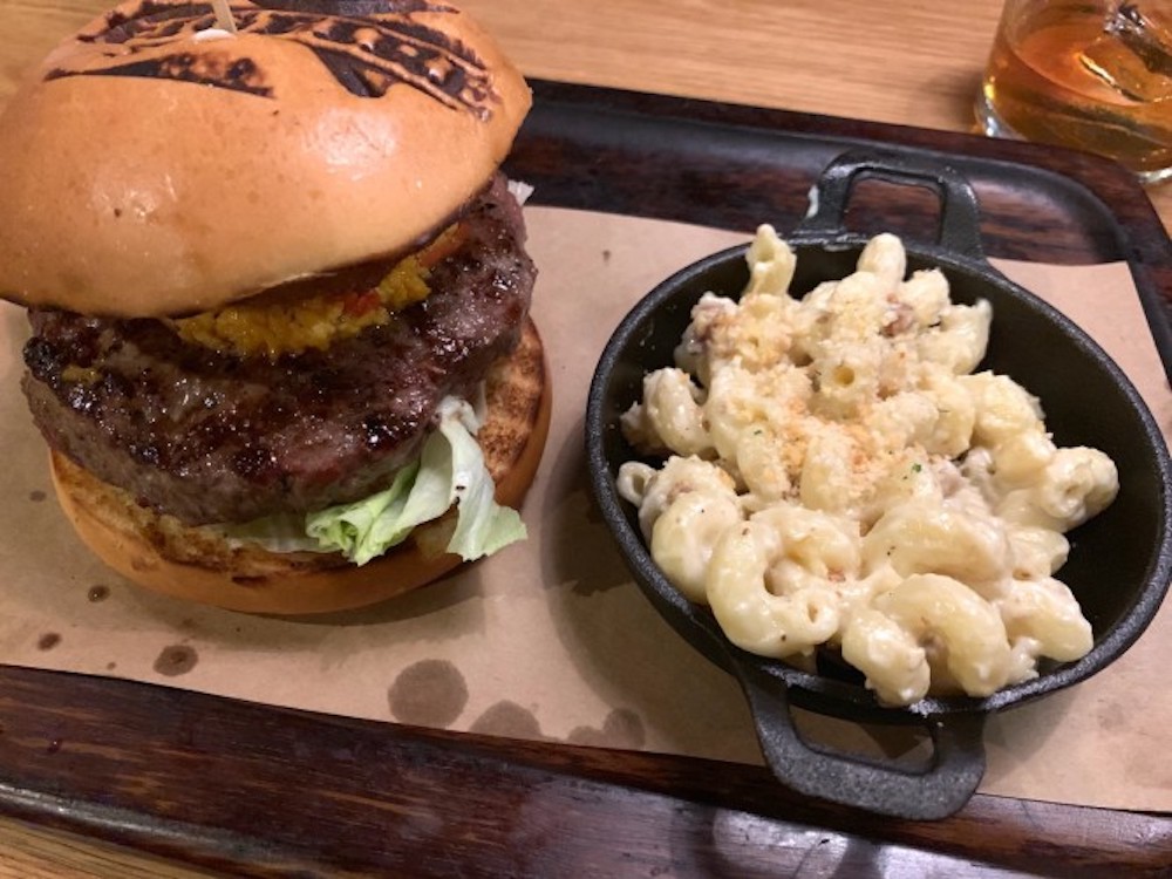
Operator: From the image, estimate how long the grilled beef patty really is. I need it in centimeters. Return JSON.
Robot: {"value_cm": 10.8}
Operator: Estimate the physical length of the skillet handle at pixel column 867, row 772 from the picture. I need it in centimeters. Return JSON.
Robot: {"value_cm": 4.5}
Operator: What's the depth to the burger bottom bun at pixel column 311, row 573, in centimeters? Return JSON.
Robot: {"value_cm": 37.3}
